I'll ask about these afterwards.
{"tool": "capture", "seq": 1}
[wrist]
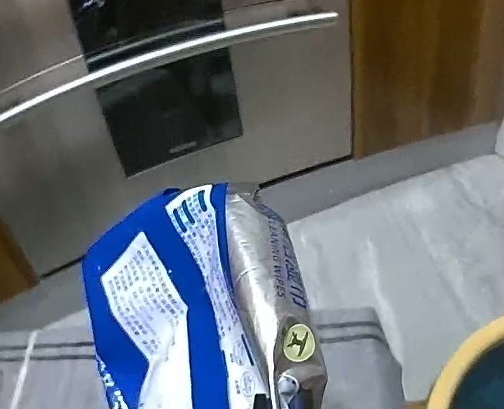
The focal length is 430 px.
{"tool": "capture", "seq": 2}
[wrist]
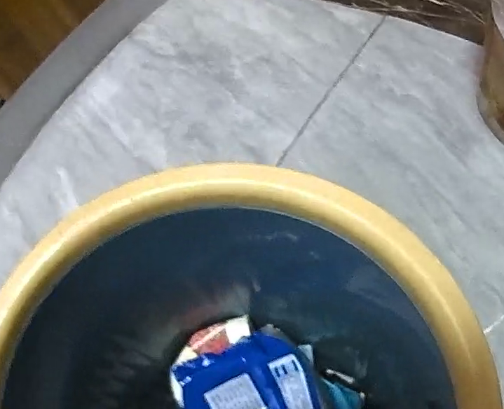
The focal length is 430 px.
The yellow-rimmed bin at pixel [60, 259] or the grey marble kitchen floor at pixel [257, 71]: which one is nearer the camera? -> It's the yellow-rimmed bin.
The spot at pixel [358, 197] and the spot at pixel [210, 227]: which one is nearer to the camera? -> Closer: the spot at pixel [358, 197]
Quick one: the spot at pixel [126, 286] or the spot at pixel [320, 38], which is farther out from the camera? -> That's the spot at pixel [320, 38].
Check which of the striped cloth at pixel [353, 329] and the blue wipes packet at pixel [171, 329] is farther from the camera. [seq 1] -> It's the striped cloth.
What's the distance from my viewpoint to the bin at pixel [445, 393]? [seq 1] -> Close to 250 millimetres.
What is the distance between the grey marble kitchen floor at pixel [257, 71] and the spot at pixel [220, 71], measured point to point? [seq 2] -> roughly 60 millimetres
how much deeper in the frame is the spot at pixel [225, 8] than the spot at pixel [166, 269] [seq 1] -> The spot at pixel [225, 8] sits 384 millimetres further back.
